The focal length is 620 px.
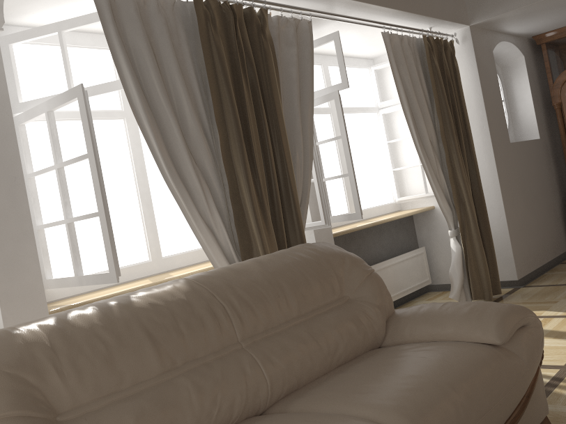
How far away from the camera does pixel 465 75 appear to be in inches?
211

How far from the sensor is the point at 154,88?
2.91 metres

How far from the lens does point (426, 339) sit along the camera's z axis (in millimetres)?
2421

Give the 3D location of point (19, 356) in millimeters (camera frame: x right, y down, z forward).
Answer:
(-680, 372, 1628)

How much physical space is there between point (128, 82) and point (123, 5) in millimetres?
371

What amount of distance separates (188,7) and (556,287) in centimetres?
370

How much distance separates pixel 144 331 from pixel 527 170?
4853mm

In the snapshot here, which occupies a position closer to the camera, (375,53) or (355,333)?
(355,333)

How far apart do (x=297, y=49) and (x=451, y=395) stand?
242 centimetres

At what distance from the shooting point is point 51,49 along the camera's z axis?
353 centimetres

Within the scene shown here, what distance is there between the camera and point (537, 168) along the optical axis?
6015 millimetres

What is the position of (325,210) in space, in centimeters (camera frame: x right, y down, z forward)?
(28, -1, 403)

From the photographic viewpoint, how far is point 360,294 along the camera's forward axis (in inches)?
101

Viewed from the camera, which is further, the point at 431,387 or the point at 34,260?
the point at 34,260

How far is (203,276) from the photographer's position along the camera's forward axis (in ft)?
7.38

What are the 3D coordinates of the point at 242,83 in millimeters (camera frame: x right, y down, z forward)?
(-209, -669, 3209)

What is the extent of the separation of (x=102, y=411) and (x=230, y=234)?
1.61 meters

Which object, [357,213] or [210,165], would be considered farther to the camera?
[357,213]

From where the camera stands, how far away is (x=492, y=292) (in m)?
5.10

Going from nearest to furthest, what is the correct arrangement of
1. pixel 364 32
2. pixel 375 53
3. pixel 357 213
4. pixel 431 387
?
1. pixel 431 387
2. pixel 357 213
3. pixel 364 32
4. pixel 375 53

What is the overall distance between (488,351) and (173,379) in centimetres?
110

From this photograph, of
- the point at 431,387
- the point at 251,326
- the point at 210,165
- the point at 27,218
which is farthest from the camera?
the point at 210,165

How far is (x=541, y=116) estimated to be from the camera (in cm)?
629
